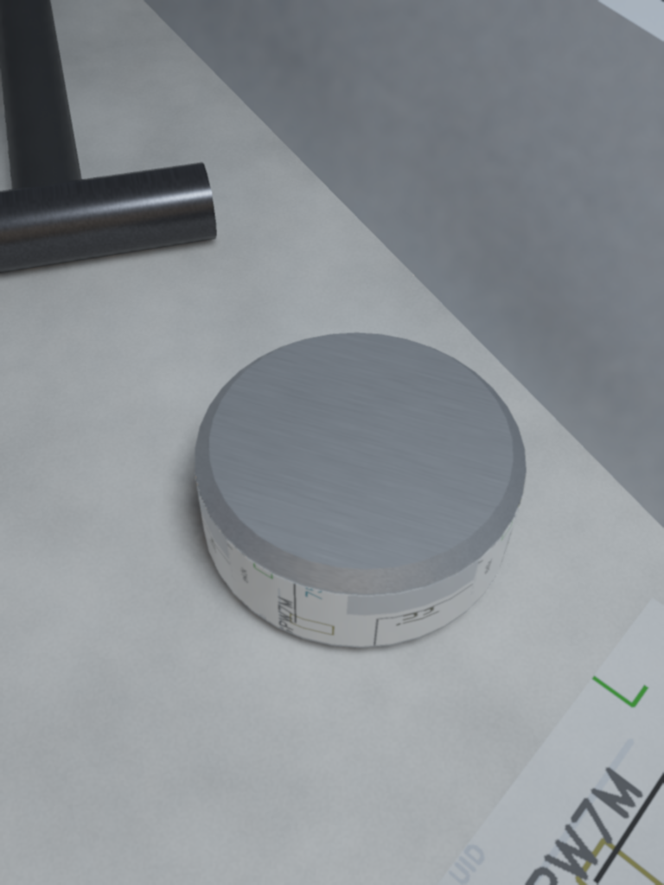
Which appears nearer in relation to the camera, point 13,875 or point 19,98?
point 13,875

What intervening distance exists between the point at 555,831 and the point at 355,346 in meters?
0.131

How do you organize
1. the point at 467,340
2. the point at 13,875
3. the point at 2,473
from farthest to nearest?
1. the point at 467,340
2. the point at 2,473
3. the point at 13,875

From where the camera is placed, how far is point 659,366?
0.238 m

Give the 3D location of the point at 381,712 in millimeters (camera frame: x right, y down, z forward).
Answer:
(12, 66, 227)

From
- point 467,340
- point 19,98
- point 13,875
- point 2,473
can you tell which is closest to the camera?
point 13,875

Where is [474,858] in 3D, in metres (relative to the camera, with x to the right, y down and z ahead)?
(0.031, 0.092, 0.206)

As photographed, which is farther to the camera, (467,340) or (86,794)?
(467,340)

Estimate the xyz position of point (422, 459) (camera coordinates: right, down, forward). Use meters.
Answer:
(0.023, 0.004, 0.233)

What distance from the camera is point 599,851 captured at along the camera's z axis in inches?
8.18

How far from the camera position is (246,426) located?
23.8cm

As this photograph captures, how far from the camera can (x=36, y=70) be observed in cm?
36.4

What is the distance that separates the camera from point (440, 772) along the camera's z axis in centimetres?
21.9

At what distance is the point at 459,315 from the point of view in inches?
12.34

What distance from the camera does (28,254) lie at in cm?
31.4

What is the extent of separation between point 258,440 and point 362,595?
0.161 ft

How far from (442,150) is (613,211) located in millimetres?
72

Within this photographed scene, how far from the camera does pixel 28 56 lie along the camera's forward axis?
0.370m

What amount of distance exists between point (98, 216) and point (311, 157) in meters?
0.093

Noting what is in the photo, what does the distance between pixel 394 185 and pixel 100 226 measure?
0.100 meters

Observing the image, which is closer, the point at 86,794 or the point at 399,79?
the point at 86,794

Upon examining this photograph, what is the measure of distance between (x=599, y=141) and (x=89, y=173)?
0.214 metres

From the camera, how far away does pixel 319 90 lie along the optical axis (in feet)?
1.101
